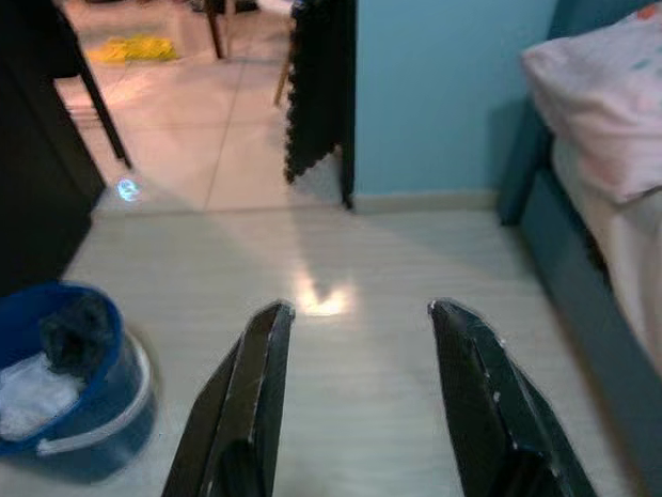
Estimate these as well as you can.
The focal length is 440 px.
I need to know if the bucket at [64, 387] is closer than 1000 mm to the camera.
Yes
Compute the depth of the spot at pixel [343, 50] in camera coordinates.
988 mm
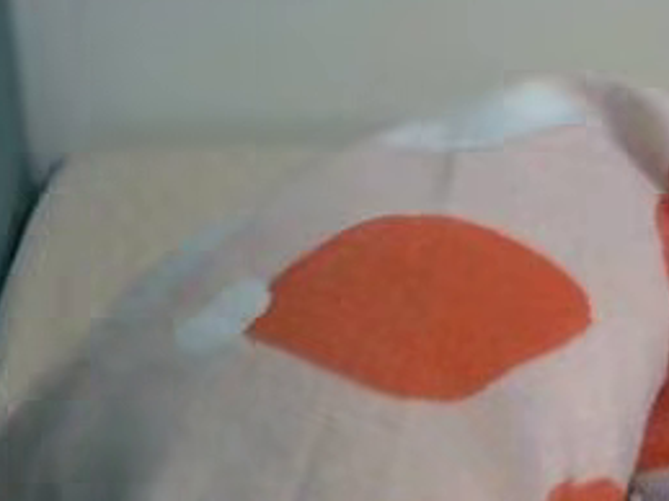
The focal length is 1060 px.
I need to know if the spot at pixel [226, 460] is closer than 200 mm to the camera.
Yes
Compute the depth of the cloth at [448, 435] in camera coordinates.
68 mm
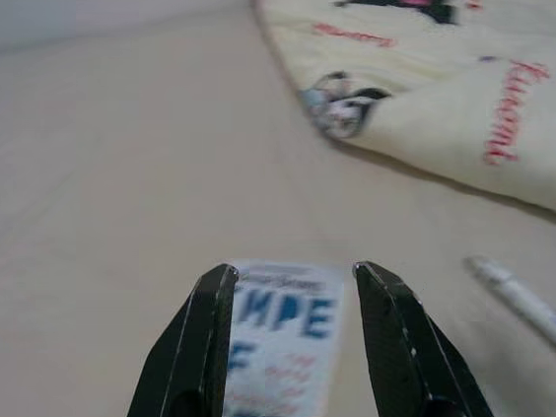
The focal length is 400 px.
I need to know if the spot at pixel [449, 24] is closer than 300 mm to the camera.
No
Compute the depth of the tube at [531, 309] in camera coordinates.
414 mm
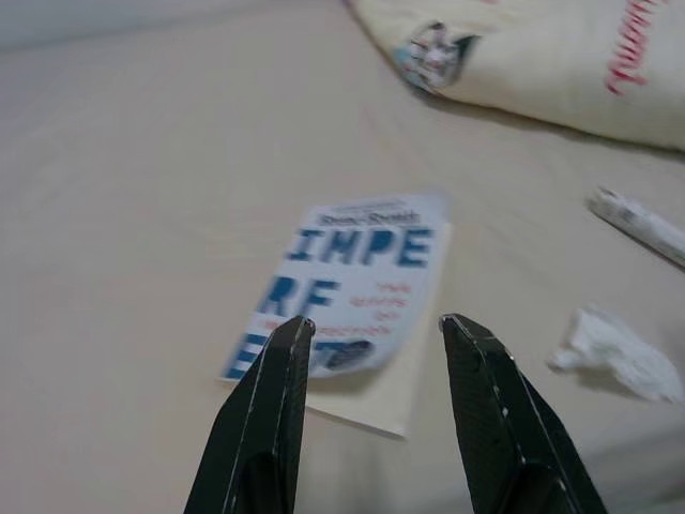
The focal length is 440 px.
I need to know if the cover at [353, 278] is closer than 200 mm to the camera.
No
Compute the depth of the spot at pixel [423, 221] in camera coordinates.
371 mm
